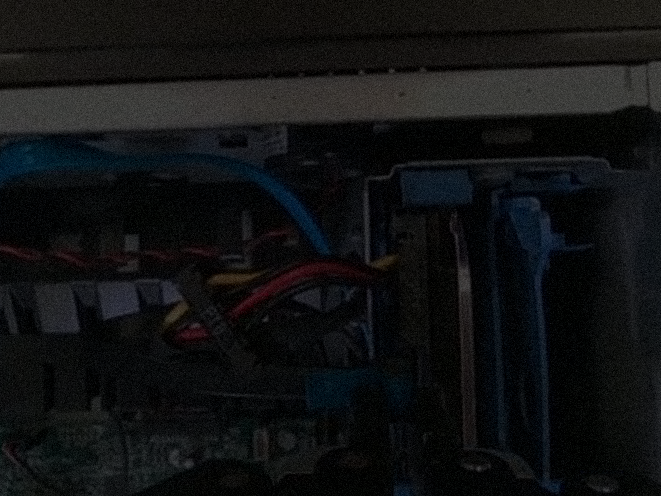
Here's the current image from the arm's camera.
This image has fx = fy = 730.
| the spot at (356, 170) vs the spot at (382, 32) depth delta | 4.2 cm |
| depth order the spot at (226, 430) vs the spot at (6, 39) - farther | the spot at (226, 430) |
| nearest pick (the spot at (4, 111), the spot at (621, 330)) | the spot at (4, 111) |
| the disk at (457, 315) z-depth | 17.9 cm |
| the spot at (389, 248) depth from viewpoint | 18.3 cm |
